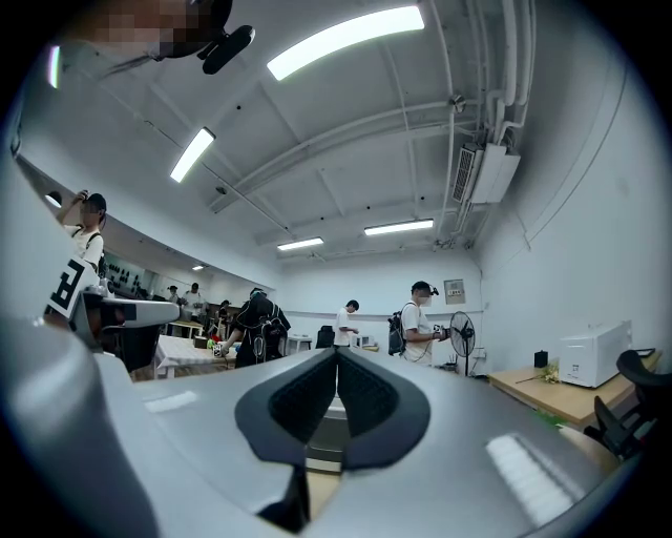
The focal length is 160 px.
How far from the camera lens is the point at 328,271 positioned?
15.603 feet

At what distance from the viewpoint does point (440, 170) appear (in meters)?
2.055

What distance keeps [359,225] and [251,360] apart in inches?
129.67

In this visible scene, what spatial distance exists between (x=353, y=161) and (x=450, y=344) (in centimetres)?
419.2

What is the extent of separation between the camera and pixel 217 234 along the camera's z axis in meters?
3.351

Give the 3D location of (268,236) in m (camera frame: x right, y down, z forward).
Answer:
(-1.960, -0.898, 4.301)

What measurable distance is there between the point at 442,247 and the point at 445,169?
82.18 inches

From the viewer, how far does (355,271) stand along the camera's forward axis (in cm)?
439.1

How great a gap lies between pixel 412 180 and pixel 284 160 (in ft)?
7.096

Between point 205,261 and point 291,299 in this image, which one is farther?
point 291,299

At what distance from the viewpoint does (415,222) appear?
2515 millimetres

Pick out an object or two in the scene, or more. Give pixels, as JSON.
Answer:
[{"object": "oven", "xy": [323, 433]}]

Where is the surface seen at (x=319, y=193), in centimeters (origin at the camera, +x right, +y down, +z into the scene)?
(-32.4, -144.5, 289.9)

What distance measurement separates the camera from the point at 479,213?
8.198ft

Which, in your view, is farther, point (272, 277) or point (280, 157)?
point (272, 277)

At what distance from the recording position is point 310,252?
473.0 centimetres

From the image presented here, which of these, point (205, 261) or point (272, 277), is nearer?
point (205, 261)

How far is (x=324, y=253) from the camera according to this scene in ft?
15.265
